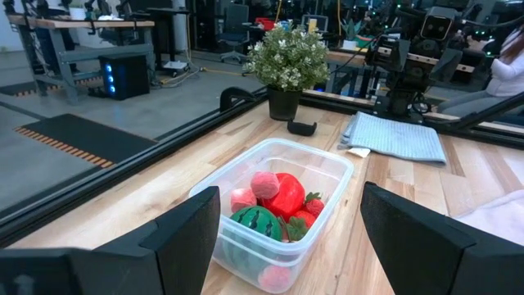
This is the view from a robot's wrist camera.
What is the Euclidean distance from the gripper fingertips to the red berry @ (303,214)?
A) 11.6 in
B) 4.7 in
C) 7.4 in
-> C
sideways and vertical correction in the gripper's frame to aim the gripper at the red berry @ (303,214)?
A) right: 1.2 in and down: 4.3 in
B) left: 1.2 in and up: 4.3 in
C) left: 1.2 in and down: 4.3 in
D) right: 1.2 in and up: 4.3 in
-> A
